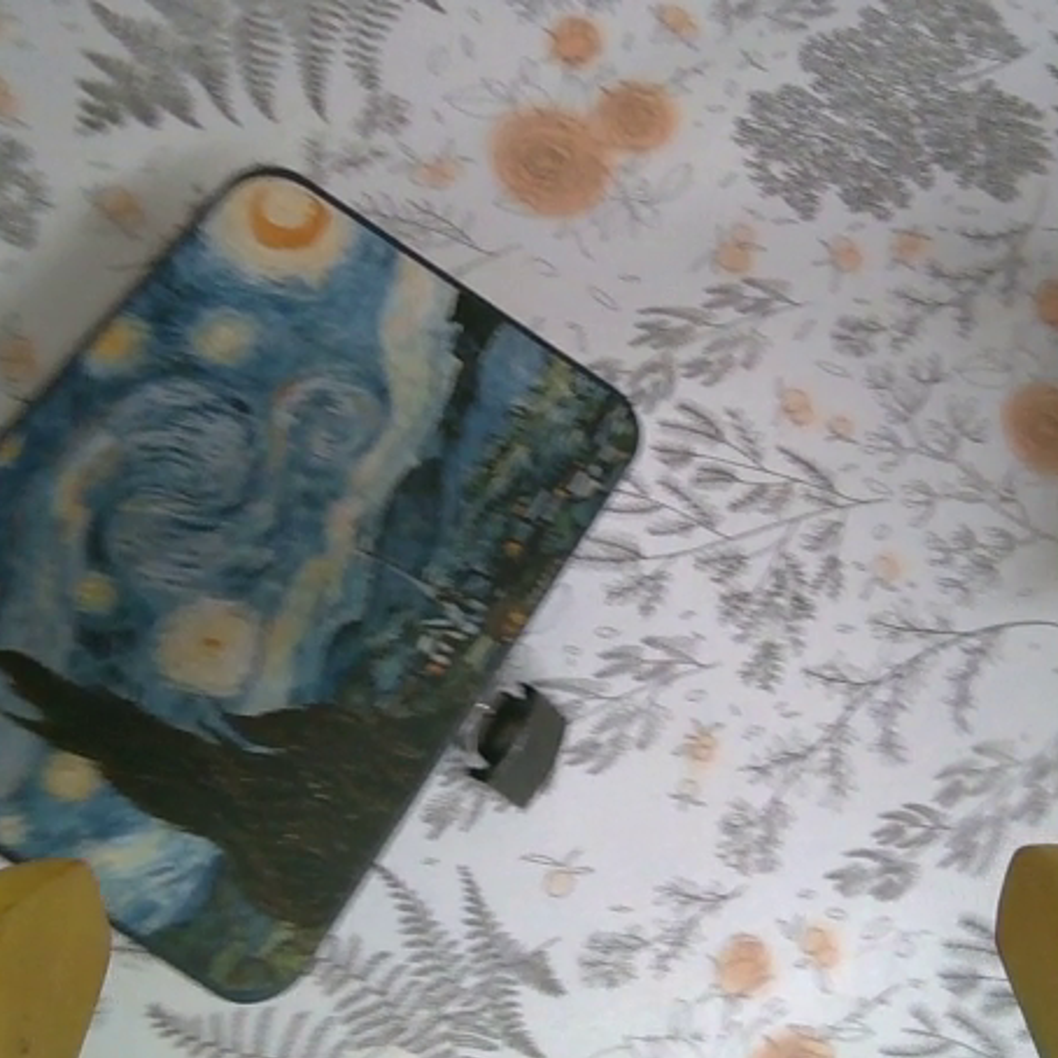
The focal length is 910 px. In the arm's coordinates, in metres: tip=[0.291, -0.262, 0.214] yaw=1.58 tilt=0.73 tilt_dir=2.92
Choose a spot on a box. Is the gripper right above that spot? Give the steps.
Box: at (229, 586)
Spot straight below the gripper: (425, 831)
Error right in the image ≈ -0.052 m
Error up in the image ≈ 0.058 m
Image right, in the arm's axes = (cos(yaw), sin(yaw)) = (cos(1.58), sin(1.58)) = (-0.009, 1.000)
Image up, in the arm's axes = (-sin(yaw), cos(yaw)) = (-1.000, -0.009)
Move = error right · image right + error up · image up = -0.052 · (-0.009, 1.000) + 0.058 · (-1.000, -0.009) = (-0.058, -0.053) m
Target = tip + move = (0.291, -0.262) + (-0.058, -0.053) = (0.233, -0.315) m
Distance to move = √((-0.058)² + (-0.053)²) = 0.079 m
Lined up (within 0.02 m)? 0.079 ≥ 0.02, so no
